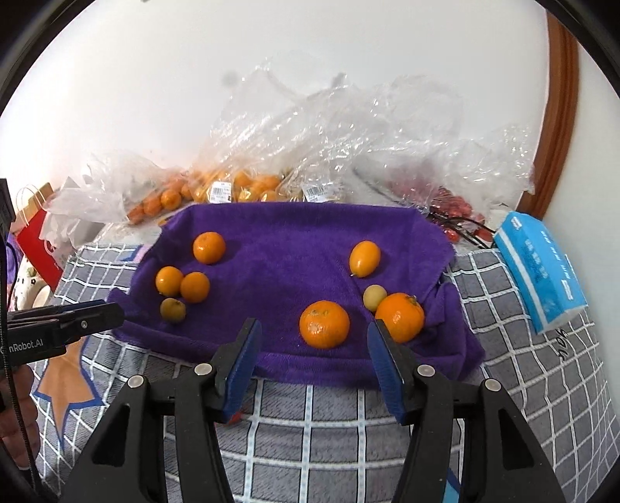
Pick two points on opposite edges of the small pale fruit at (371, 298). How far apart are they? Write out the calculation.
True size ≈ 2.5 cm
Edge pixels: (365, 307), (381, 286)
Size in pixels = sqrt((381 - 365)^2 + (307 - 286)^2) = 26 px
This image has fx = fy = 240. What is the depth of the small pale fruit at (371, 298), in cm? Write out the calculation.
Distance from the camera = focal length * true size / size in pixels = 240 * 2.5 / 26 = 23.1 cm
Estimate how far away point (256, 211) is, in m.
0.309
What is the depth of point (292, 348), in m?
0.202
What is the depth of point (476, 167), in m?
0.307
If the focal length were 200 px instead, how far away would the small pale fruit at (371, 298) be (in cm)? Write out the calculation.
Distance from the camera = focal length * true size / size in pixels = 200 * 2.5 / 26 = 19.2 cm
